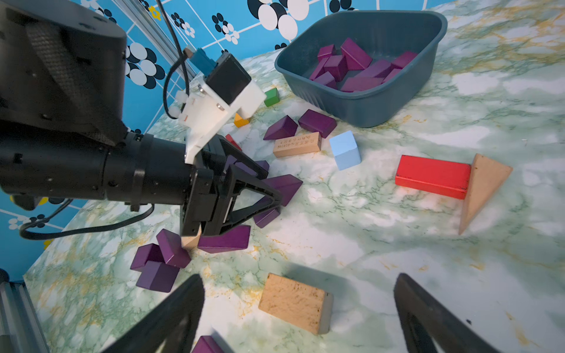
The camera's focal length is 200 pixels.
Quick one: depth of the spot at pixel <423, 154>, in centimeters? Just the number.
22.8
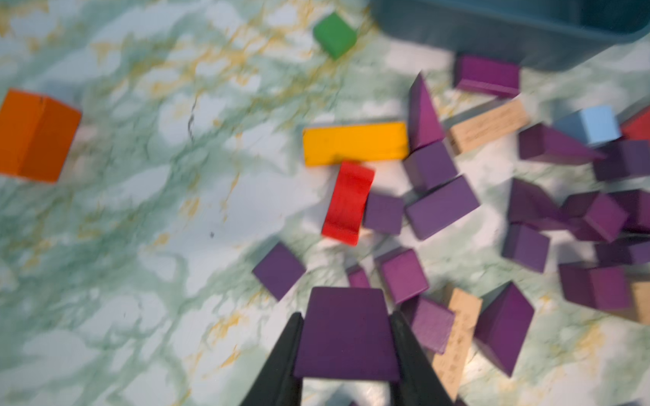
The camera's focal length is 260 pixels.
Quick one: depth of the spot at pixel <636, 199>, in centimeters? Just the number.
20.6
